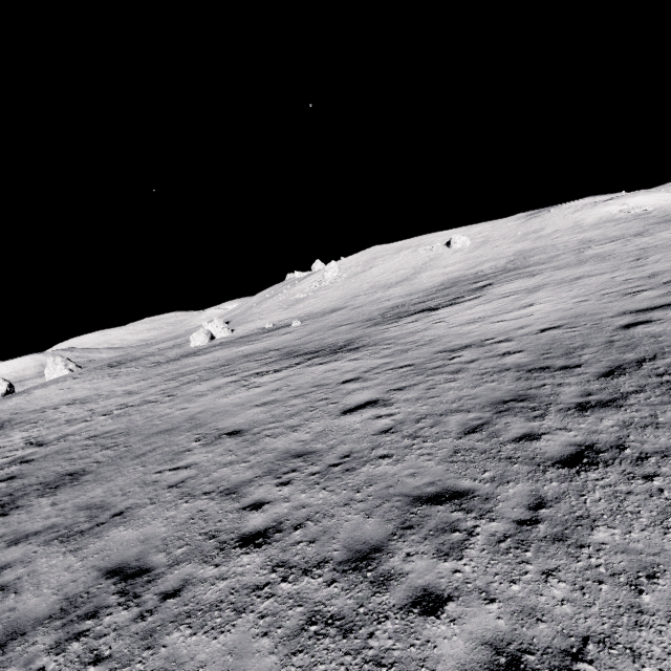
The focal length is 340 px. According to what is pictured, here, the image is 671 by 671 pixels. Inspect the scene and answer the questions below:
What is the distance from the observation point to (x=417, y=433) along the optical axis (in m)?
8.22

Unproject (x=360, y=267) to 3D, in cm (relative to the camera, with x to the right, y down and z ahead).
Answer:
(474, -1300, 6450)

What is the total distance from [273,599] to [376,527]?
1.83 metres

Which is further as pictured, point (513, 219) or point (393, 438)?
point (513, 219)

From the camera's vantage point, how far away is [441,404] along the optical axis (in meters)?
9.49

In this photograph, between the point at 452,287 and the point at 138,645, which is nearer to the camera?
the point at 138,645

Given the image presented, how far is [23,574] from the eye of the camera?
6922 mm

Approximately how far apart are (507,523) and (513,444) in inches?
87.1

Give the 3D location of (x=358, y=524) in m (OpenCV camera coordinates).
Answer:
(0.38, 3.22, 5.70)

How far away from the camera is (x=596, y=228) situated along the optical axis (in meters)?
43.1

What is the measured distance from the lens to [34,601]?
19.7ft

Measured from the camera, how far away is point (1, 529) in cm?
923

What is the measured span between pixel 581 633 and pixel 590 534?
4.59ft

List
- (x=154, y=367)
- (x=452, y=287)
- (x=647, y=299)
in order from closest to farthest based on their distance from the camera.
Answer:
1. (x=647, y=299)
2. (x=452, y=287)
3. (x=154, y=367)

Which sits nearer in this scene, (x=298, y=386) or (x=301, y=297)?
(x=298, y=386)

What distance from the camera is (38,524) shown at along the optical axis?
8938mm

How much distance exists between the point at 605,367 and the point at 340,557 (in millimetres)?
8508

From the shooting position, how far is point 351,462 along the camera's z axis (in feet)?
25.3

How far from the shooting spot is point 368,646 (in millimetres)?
3773

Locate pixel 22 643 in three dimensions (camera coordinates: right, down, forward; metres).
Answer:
(-4.81, 4.73, 5.15)

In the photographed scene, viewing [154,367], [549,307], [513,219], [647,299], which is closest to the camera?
[647,299]

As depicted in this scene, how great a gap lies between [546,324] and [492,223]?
2393 inches

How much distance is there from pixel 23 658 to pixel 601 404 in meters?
11.1
